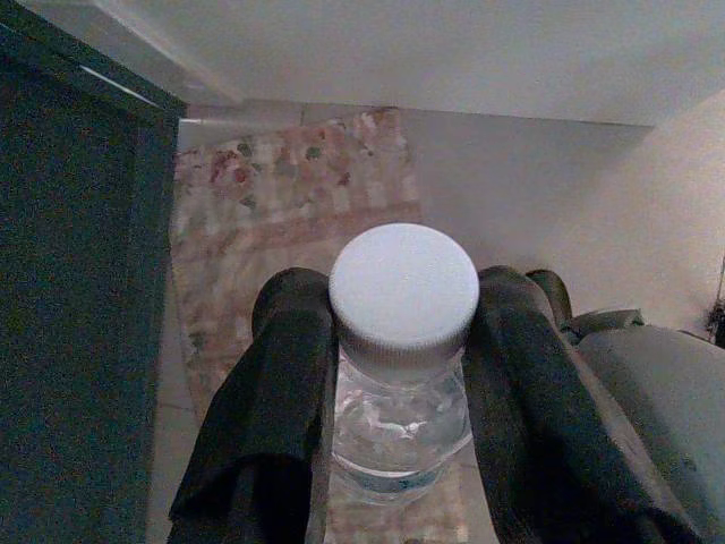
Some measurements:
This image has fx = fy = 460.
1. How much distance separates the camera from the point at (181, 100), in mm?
703 mm.
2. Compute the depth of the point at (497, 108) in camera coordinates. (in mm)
612 mm.
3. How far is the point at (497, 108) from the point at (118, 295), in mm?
593 mm.
